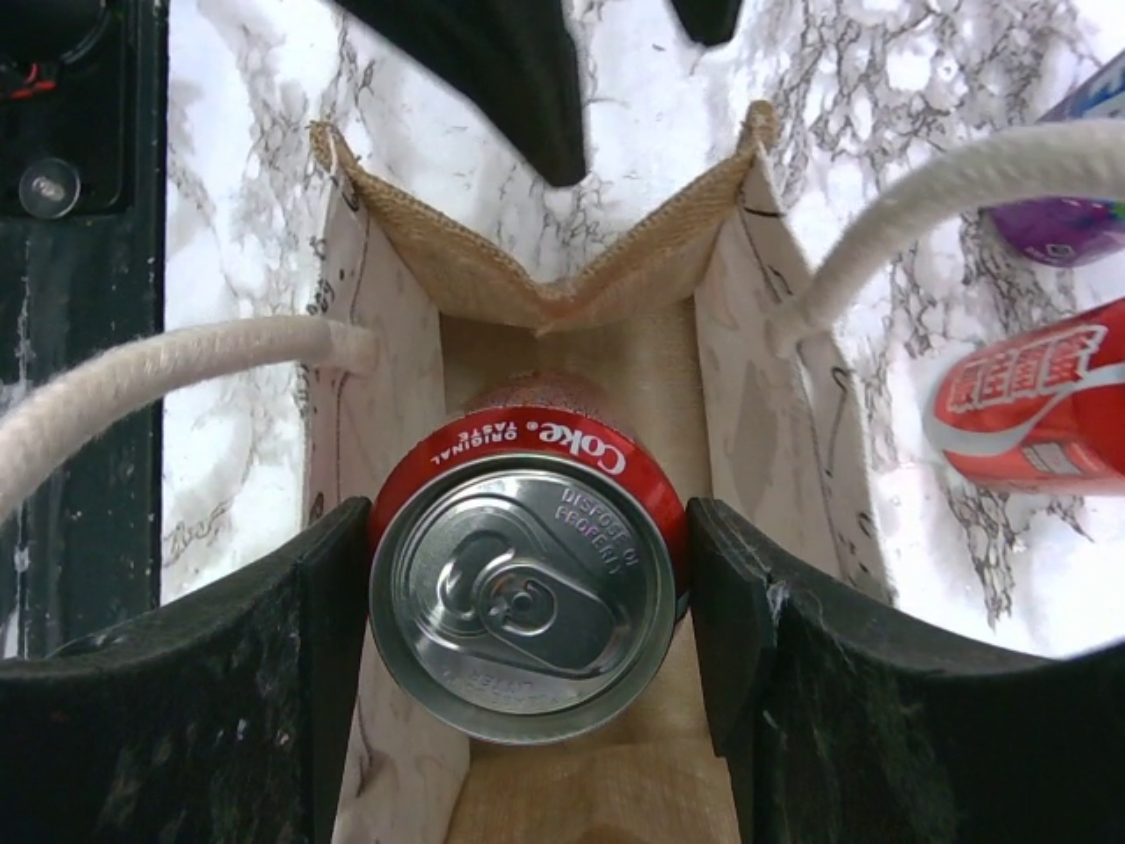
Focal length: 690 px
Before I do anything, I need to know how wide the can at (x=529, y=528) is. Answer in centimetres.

6.0 cm

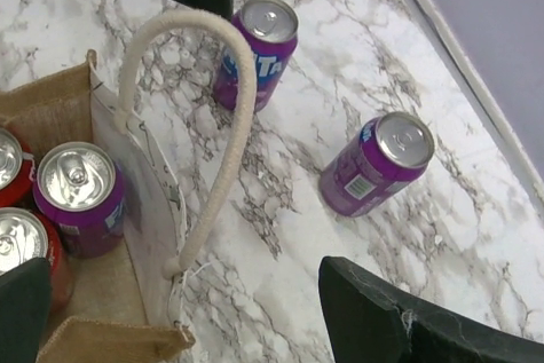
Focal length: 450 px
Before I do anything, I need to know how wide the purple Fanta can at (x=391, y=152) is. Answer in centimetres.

6.1 cm

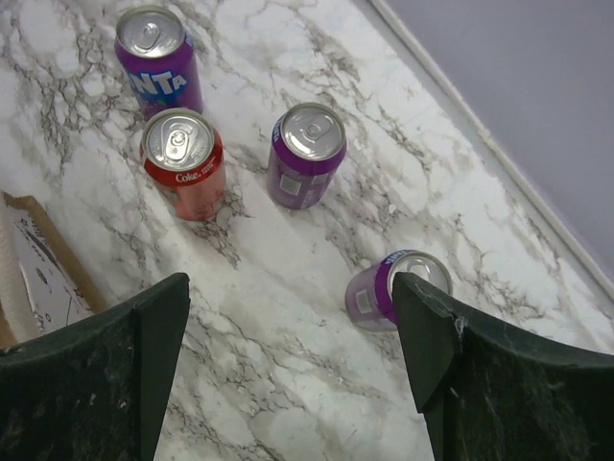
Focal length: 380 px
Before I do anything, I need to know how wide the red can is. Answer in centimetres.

6.2 cm

